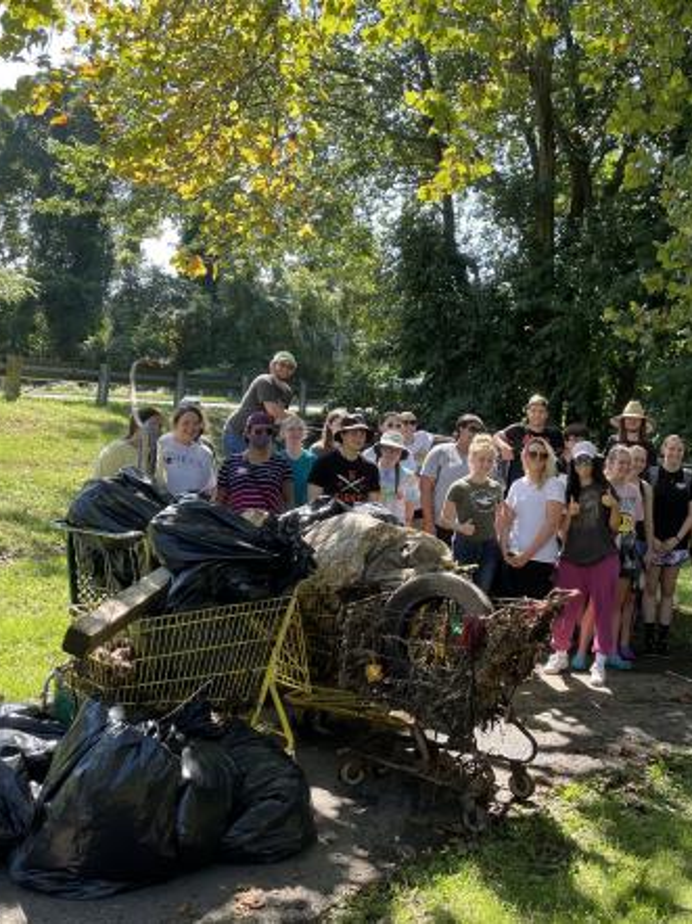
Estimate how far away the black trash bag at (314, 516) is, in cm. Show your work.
Edges: (285, 531), (341, 501)
True size ≈ 35.0 cm
Size in the image = √((341 − 285)² + (531 − 501)²) = 64 px
Focal length ≈ 1060 px
Depth = focal length × true size / size in the image = 1060 × 35.0 / 64 = 579.7 cm
